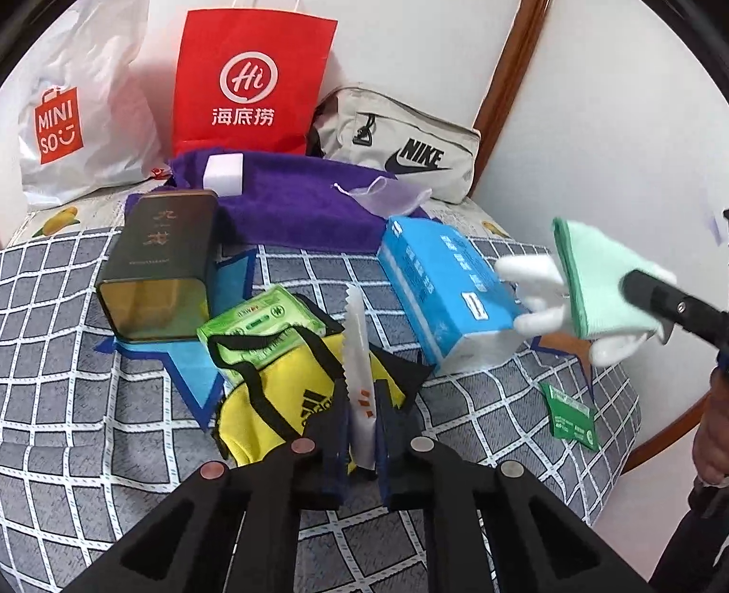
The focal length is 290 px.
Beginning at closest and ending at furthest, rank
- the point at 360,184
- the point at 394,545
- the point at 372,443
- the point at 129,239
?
the point at 372,443 < the point at 394,545 < the point at 129,239 < the point at 360,184

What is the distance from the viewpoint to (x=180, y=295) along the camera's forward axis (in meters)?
0.156

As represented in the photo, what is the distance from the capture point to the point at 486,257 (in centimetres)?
40.2

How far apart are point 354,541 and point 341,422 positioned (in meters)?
0.101

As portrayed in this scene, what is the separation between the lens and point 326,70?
449mm

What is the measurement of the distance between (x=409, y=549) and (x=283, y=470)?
0.127 m

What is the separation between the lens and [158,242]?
0.519ft

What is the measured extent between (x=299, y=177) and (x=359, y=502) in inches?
16.81

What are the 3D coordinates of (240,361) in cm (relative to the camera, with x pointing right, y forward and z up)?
(-7.2, 15.5, -3.7)

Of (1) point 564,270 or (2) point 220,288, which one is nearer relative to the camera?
(1) point 564,270

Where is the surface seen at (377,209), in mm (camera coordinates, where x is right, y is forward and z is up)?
(19, 396, 122)

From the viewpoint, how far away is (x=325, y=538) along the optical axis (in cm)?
11.8

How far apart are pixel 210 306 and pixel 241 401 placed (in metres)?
0.076

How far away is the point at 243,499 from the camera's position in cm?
5.8

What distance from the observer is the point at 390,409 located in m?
0.096

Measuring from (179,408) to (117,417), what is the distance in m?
0.045

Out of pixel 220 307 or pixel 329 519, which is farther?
pixel 220 307

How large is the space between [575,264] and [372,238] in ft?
0.699

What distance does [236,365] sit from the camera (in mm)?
148

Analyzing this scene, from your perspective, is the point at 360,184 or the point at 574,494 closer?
the point at 574,494

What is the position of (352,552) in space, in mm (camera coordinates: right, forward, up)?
(-6, 115, -139)

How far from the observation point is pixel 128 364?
151 millimetres

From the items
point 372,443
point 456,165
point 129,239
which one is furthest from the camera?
point 456,165
